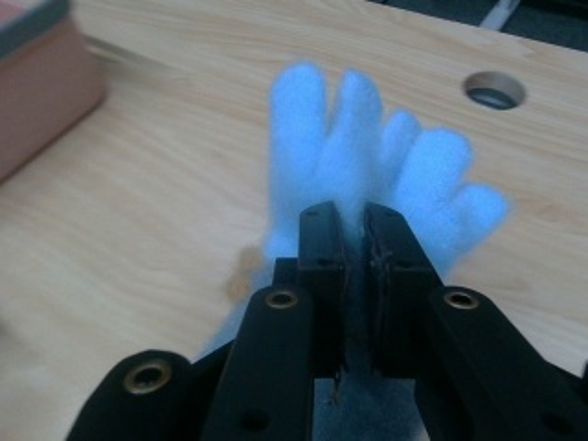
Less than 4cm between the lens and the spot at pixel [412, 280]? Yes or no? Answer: No.
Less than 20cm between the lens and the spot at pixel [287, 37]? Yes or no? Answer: No.
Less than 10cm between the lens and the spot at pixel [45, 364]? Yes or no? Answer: No.
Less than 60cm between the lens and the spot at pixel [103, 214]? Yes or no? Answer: Yes.
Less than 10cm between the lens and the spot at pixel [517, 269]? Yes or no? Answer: No.
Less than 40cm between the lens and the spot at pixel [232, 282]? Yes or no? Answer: Yes.
